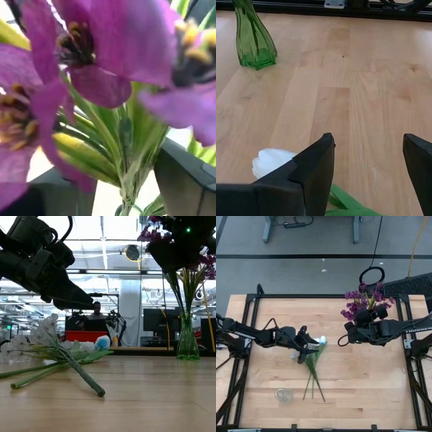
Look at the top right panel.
fingertips to the white bud located at 271,162, full move in tool frame pls
Roughly is fine.
Head 74 mm left, 37 mm down and 38 mm forward.
